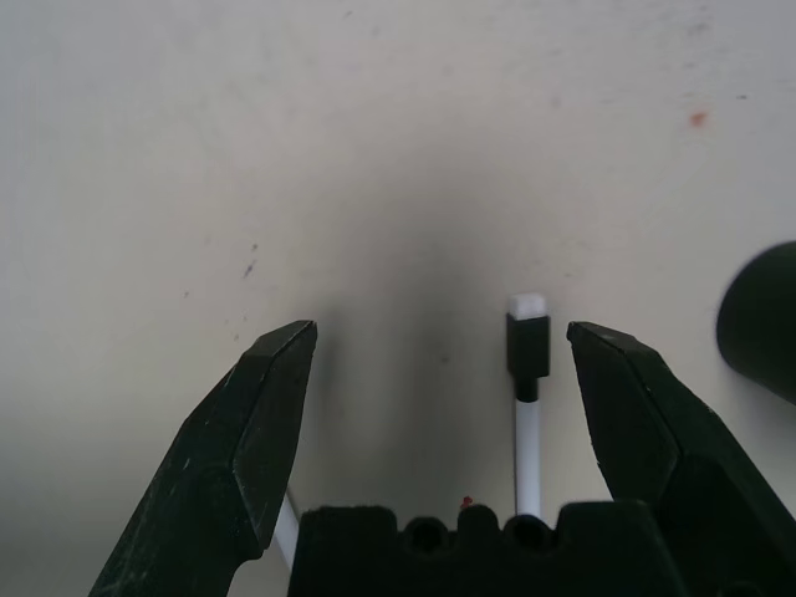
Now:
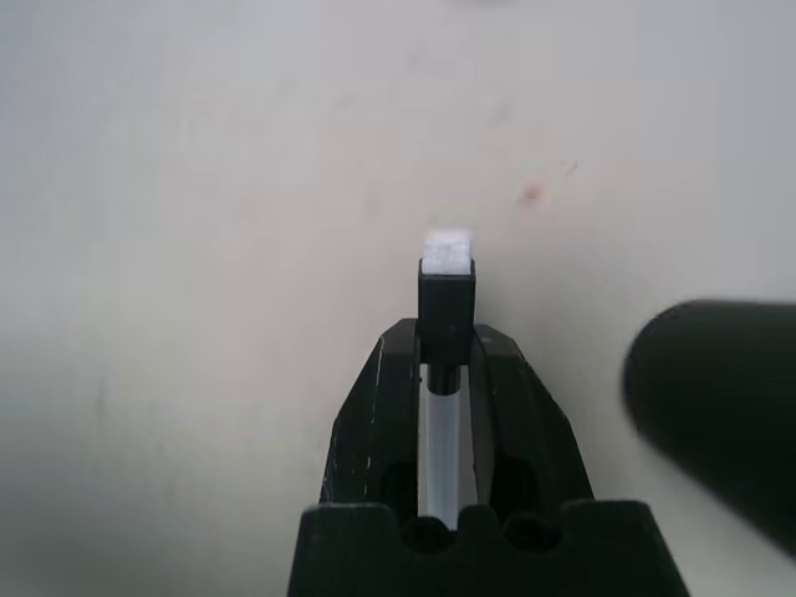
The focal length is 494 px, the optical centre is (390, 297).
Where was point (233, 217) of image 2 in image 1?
[404, 79]
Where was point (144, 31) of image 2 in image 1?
out of view
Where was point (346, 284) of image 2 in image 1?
[503, 172]
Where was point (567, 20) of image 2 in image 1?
out of view
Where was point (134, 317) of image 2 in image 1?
[281, 176]
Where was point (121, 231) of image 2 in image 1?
[279, 74]
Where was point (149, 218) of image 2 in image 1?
[313, 63]
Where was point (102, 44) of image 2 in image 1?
out of view
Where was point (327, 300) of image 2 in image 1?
[482, 186]
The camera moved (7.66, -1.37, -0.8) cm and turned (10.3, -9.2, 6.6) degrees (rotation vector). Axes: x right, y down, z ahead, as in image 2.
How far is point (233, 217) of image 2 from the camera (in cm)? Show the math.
In image 1: (404, 79)
Lens distortion: small
Corrected for the turn = (404, 79) rotated by (-10.3, 9.2, -6.6) degrees = (462, 172)
Parallax in x = 462 - 233 = 229 px
Pixels from centre = 462 - 390 = 72 px
Depth = (focal length · move right - pixels from centre · move ahead) / parallax = (494 · 7.66 - 72 · (-0.8)) / 229 = (3784.04 - (-57.6)) / 229 = 3841.64 / 229 = 16.8 cm
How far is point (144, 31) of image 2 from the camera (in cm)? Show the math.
In image 1: out of view, so can't triangulate
Estimated depth ≈ 16.0 cm
